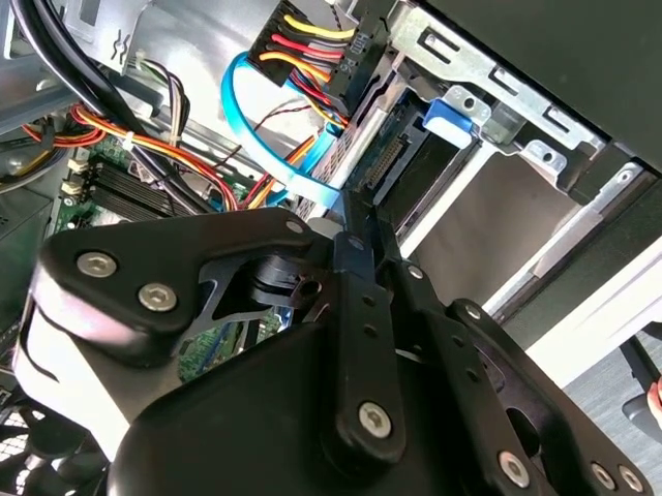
**Looking from the camera, how much further away is the spot at pixel (x=604, y=26) than the spot at pixel (x=329, y=386)? Answer in mm.**
by 40 millimeters

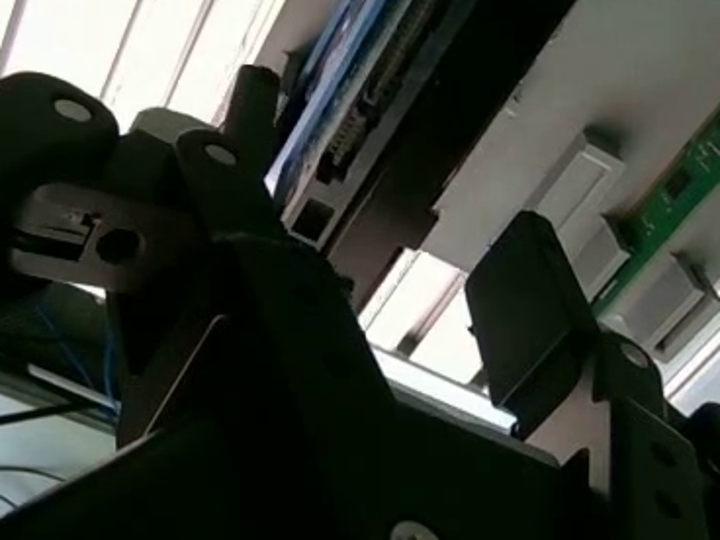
**Looking from the camera, how much further away is the spot at pixel (x=94, y=73) than the spot at pixel (x=188, y=194)? Answer in mm.**
by 183 millimeters

